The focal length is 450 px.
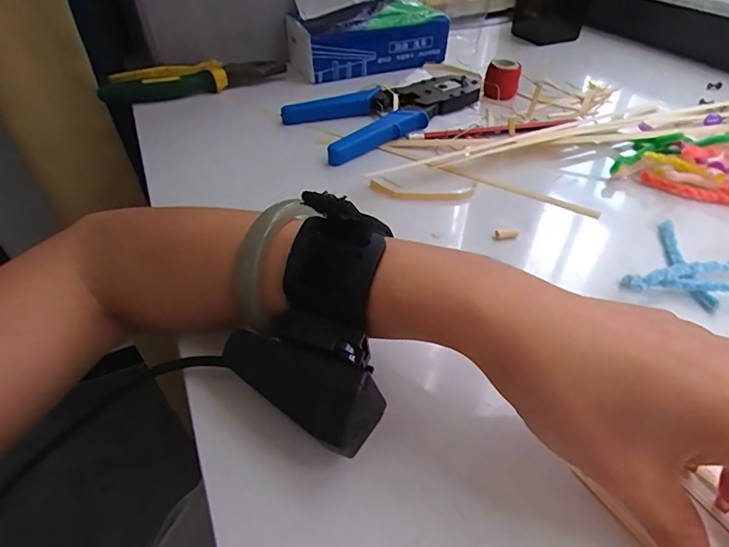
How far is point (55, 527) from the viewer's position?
37.15 inches

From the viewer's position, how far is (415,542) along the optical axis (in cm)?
17.0

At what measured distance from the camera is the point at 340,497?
0.591 feet

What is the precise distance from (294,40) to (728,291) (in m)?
0.493

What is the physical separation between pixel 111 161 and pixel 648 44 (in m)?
0.736

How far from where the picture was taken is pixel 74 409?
111.4 centimetres

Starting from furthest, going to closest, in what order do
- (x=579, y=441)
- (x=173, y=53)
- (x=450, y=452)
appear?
(x=173, y=53) → (x=450, y=452) → (x=579, y=441)

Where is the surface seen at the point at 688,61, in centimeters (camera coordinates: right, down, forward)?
(40.9, -26.8, 56.8)

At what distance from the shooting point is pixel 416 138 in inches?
15.82

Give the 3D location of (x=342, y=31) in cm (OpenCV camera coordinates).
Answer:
(-2.5, -27.1, 50.4)

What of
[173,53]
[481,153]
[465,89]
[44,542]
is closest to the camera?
[481,153]

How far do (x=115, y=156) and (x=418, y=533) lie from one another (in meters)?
0.608

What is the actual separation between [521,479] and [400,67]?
49.2 centimetres

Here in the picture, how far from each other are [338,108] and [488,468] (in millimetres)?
356

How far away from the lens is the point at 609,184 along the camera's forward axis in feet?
1.195

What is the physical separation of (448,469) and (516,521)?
3.1 cm

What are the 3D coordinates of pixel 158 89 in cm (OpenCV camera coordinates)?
(-21.6, -19.3, 47.3)

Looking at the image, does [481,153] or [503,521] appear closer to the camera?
[503,521]

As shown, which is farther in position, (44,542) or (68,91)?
(44,542)

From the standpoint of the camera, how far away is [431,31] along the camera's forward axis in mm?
532

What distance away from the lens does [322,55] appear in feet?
1.643

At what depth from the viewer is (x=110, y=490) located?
1011 millimetres
